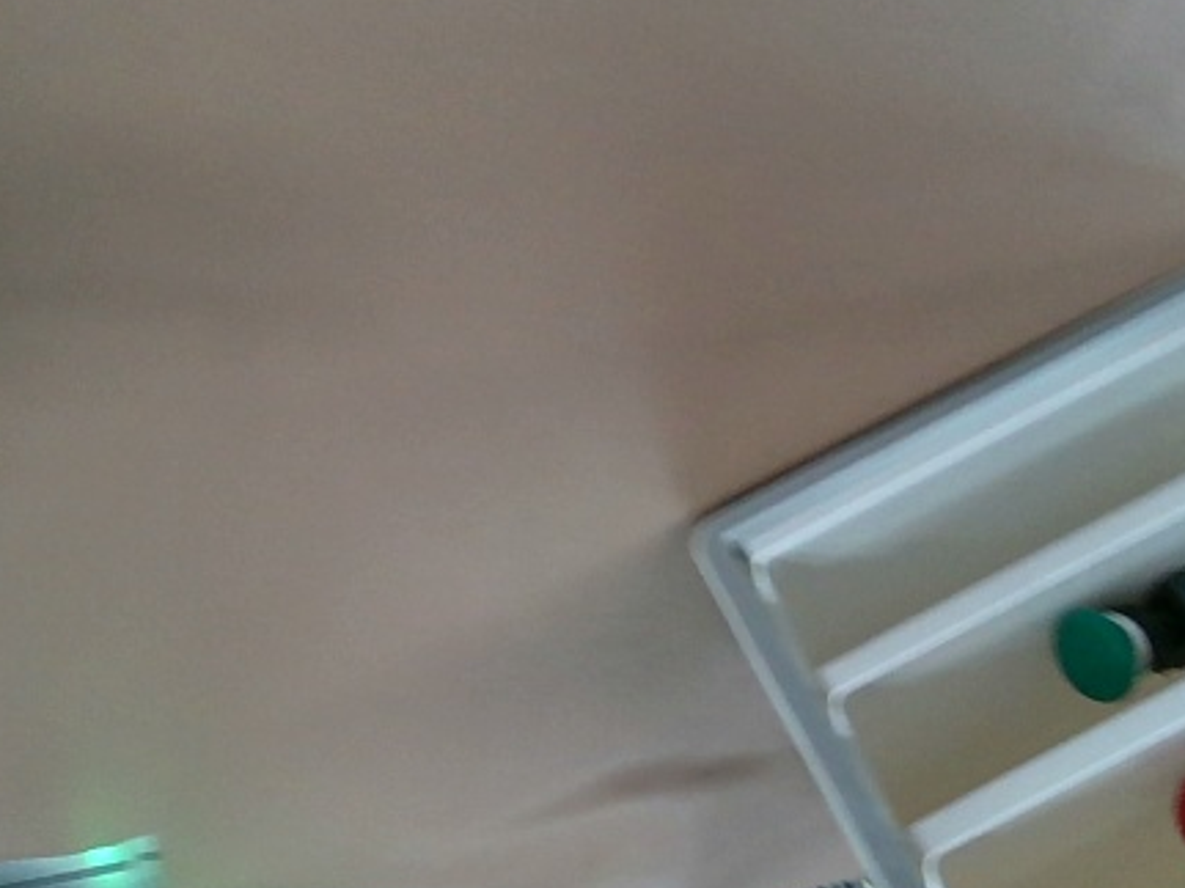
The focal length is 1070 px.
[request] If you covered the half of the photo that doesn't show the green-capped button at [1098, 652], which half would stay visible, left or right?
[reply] Right.
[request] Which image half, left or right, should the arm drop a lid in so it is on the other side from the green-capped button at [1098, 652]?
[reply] Left.
